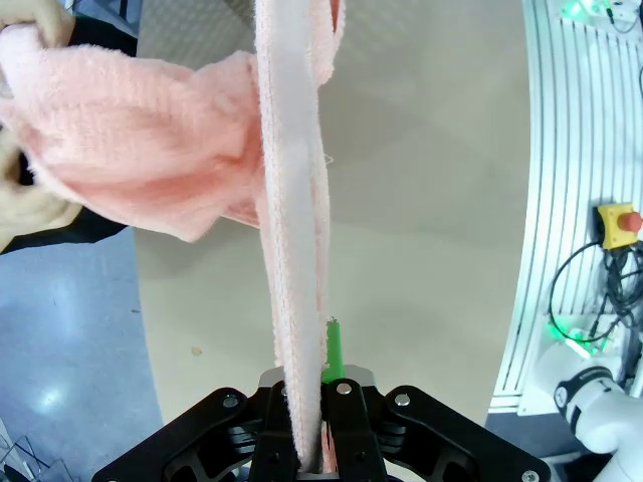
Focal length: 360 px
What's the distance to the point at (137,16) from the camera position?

123.6 cm from the camera.

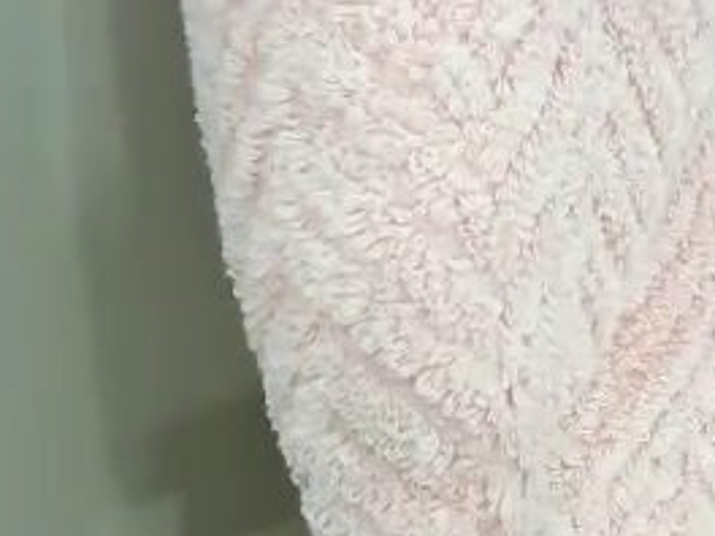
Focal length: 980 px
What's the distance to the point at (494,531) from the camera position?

11.8 cm from the camera.

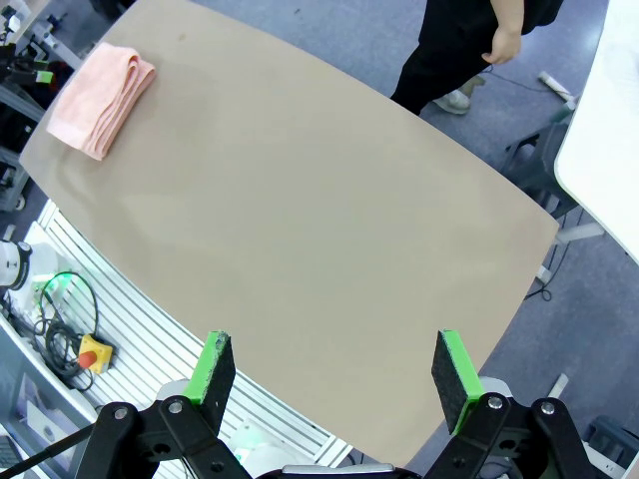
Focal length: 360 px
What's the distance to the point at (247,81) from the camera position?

70.0 cm from the camera.

